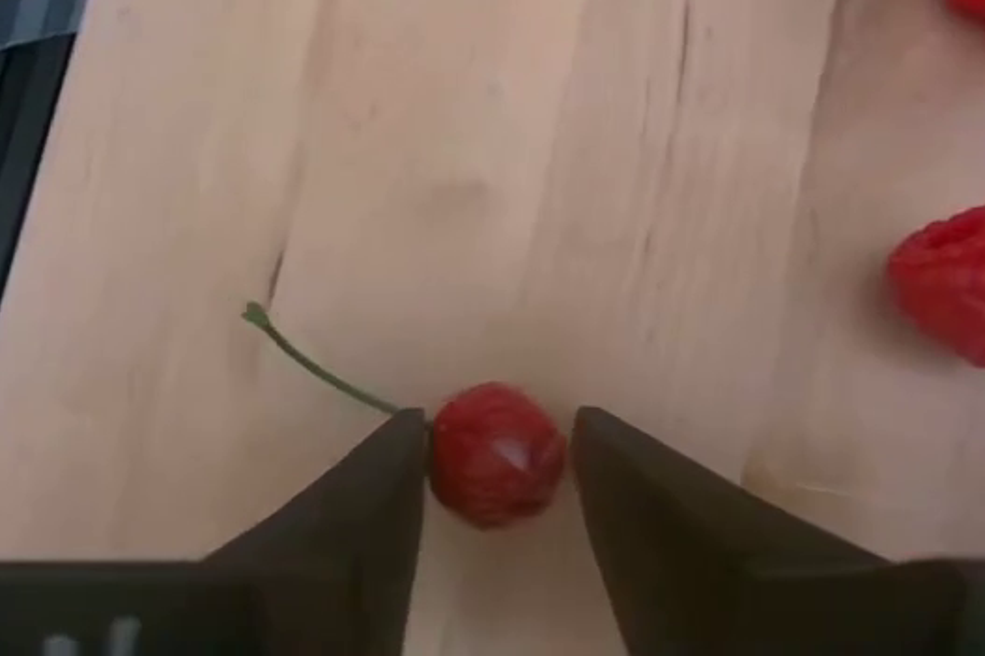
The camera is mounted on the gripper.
Find a red cherry. Give the pixel, then the depth in mm. -> (498, 456), 98 mm
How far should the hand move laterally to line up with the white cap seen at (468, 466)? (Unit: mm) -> This image doesn't seem to have a white cap in it.
